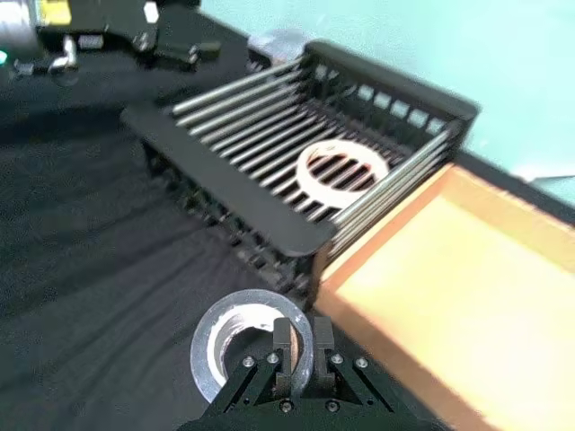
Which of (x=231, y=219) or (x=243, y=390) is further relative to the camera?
(x=231, y=219)

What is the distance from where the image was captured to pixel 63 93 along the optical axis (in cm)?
48.5

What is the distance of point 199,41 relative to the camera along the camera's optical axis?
25.12 inches

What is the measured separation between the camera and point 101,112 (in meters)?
0.459

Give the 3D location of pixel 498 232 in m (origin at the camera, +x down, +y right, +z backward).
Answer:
(0.011, 0.207, -0.349)

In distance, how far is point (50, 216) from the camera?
33.1 centimetres

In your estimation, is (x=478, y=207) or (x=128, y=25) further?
(x=478, y=207)

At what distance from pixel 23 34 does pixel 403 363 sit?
37.4 centimetres

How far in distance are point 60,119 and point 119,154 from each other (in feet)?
0.380

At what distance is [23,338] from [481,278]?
14.35 inches

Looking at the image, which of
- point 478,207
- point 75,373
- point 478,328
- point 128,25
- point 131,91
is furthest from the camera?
point 131,91

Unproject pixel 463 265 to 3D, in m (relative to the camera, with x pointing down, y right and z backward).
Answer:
(0.040, 0.156, -0.317)

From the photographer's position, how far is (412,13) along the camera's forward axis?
1.399ft

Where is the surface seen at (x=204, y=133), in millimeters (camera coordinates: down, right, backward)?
(-93, -91, -376)

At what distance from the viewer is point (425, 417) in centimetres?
22.9

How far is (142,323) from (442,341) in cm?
22.6

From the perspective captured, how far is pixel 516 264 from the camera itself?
321 millimetres

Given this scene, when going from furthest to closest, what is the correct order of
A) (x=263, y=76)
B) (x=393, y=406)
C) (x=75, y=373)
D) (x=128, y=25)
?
1. (x=263, y=76)
2. (x=128, y=25)
3. (x=75, y=373)
4. (x=393, y=406)

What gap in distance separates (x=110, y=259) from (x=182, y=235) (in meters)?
0.063

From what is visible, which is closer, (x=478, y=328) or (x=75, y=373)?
(x=75, y=373)

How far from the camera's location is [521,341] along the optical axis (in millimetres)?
270

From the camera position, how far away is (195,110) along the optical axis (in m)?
0.353

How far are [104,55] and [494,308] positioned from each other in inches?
25.66
